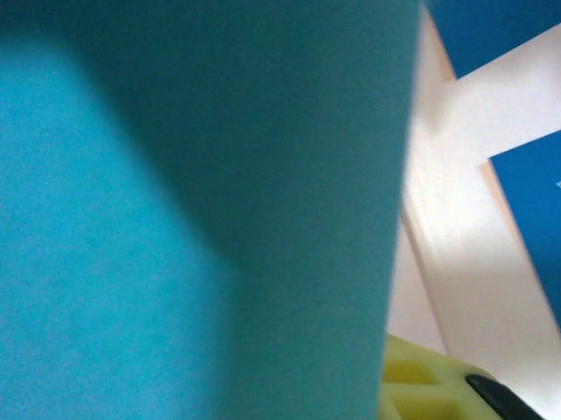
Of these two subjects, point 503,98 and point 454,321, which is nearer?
point 503,98

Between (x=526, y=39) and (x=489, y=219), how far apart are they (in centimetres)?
24.0

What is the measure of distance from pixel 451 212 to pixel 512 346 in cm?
19.5

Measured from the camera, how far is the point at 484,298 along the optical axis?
19.08 inches

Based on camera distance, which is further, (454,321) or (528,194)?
(454,321)

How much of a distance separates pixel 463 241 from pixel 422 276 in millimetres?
81

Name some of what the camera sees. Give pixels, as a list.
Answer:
- paper box (174,220)

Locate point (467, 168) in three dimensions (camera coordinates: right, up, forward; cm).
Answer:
(26.9, 6.0, 49.7)

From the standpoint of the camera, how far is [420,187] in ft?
1.78

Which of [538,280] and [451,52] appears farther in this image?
[451,52]

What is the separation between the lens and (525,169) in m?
0.45

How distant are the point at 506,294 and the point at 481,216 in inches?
4.30

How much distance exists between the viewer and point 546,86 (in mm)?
438

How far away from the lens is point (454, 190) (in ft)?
1.67

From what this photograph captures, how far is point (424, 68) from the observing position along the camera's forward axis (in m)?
0.54

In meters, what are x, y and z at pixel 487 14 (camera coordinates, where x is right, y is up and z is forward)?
(0.288, 0.272, 0.481)

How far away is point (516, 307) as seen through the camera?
1.508ft

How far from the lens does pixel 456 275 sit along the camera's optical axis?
0.51m
